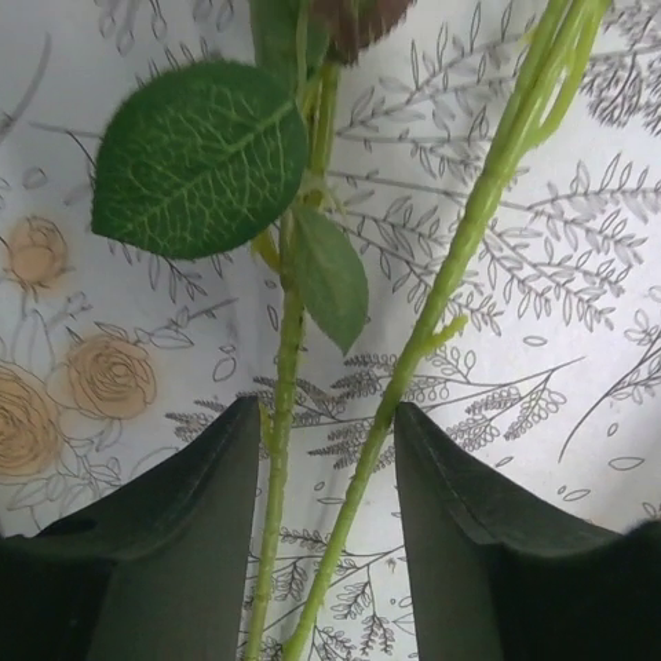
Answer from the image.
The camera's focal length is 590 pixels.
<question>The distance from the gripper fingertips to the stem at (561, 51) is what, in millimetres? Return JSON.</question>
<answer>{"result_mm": 96}</answer>
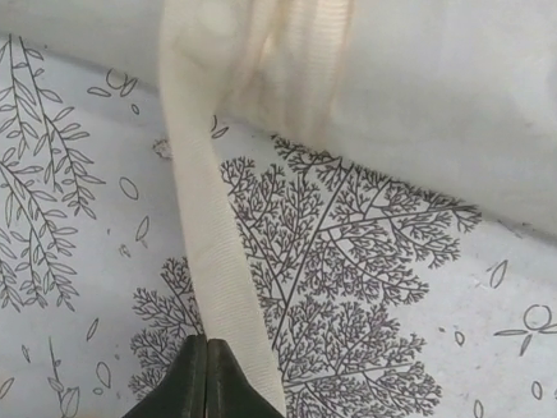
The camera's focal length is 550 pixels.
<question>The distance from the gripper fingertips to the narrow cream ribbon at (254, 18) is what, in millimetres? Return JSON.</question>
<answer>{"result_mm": 82}</answer>
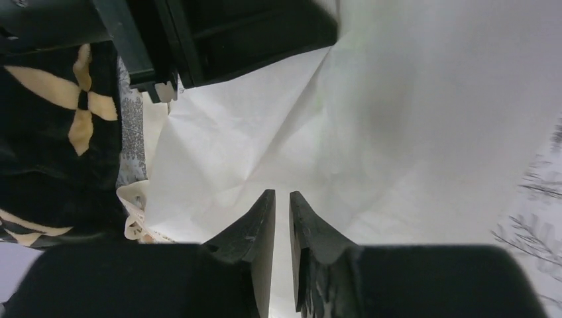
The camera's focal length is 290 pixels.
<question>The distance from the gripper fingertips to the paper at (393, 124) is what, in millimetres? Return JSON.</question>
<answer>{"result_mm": 80}</answer>
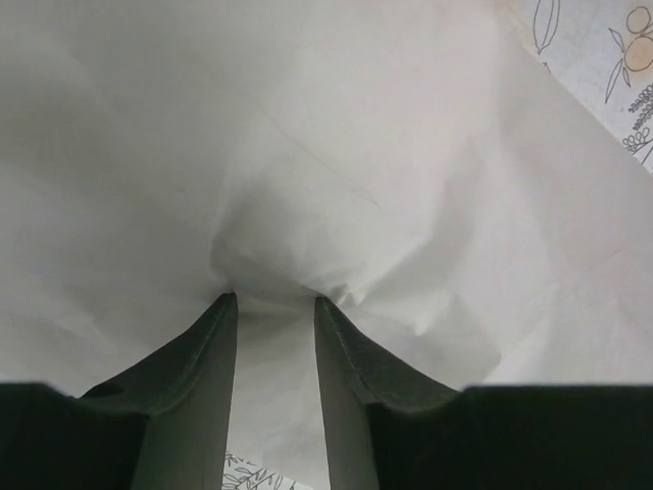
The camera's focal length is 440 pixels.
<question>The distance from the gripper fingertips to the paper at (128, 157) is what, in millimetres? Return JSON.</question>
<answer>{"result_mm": 69}</answer>
